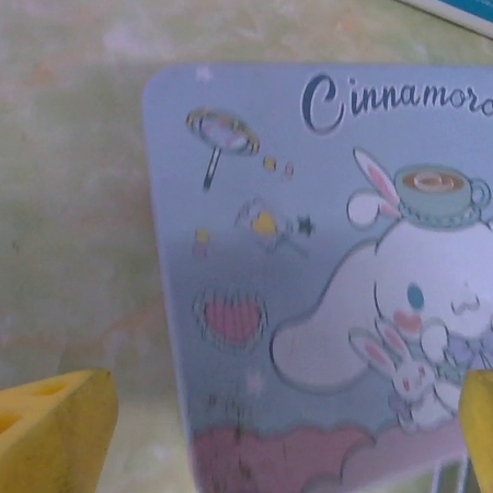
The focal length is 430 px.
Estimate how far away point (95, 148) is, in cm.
19.3
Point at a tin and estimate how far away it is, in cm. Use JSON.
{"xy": [370, 241], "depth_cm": 13.3}
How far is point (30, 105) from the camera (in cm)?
19.1
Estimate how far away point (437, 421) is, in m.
0.123
